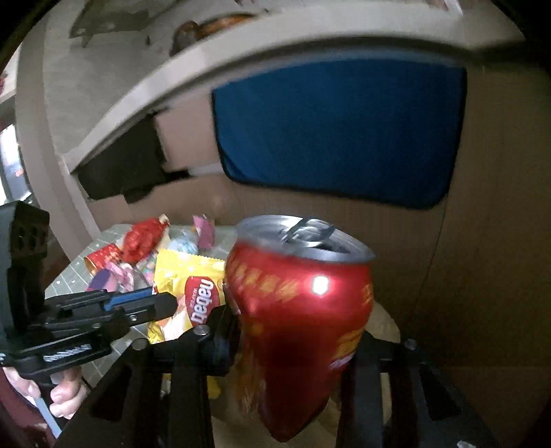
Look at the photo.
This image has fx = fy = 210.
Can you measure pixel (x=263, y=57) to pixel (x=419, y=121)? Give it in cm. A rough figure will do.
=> about 22 centimeters
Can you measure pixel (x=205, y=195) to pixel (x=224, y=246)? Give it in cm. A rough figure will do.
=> about 12 centimeters
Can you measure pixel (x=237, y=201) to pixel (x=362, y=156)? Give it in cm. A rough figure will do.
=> about 23 centimeters
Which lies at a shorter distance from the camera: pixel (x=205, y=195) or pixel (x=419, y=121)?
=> pixel (x=419, y=121)
